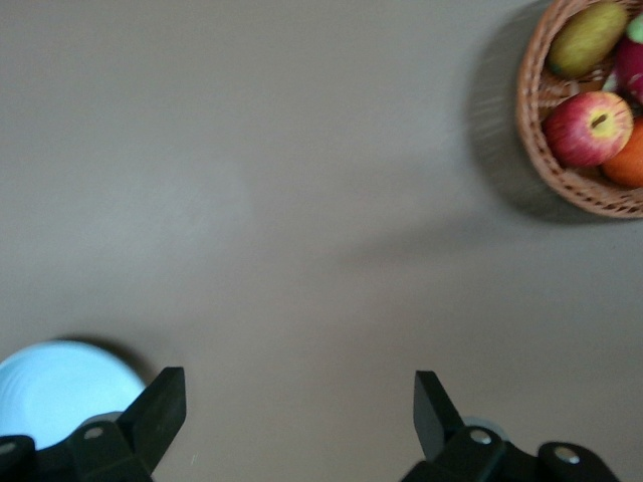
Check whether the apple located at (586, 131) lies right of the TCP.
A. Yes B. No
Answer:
A
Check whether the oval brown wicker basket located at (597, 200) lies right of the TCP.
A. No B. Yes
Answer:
B
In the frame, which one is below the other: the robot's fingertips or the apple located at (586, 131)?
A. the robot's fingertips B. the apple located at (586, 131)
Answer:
A
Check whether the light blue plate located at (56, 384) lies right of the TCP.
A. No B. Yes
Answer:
A
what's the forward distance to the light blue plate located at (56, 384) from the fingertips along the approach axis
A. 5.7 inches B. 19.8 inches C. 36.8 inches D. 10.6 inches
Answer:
D
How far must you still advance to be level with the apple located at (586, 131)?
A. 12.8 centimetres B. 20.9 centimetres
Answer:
B
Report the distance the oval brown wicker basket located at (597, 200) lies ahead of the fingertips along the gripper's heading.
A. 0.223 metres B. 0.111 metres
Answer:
A
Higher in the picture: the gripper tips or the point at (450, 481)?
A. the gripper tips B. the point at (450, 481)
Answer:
A
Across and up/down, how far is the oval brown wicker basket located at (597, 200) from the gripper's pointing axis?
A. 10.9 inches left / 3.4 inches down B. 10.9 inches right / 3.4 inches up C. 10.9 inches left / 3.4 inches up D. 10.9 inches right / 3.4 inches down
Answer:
B
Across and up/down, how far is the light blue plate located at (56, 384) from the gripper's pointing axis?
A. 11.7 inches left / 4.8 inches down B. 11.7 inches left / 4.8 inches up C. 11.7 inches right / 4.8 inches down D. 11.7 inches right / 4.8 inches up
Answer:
A
